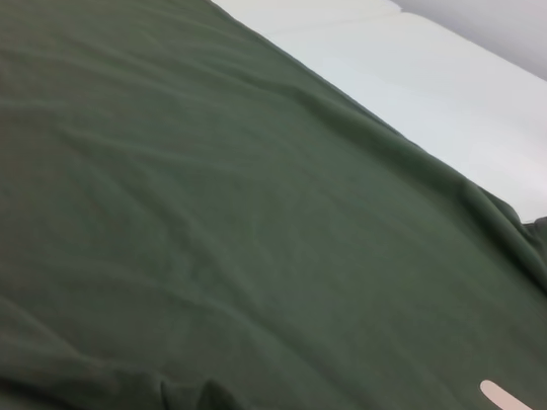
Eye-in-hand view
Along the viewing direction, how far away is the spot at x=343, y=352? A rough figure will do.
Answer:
Approximately 28 centimetres
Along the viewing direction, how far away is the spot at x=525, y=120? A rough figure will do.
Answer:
Approximately 62 centimetres
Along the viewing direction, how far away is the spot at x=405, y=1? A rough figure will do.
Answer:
Approximately 87 centimetres
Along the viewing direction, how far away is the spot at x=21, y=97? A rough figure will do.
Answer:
Approximately 36 centimetres
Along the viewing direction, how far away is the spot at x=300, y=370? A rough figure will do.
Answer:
Approximately 26 centimetres
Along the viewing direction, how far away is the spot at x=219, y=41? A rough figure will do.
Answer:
Approximately 53 centimetres
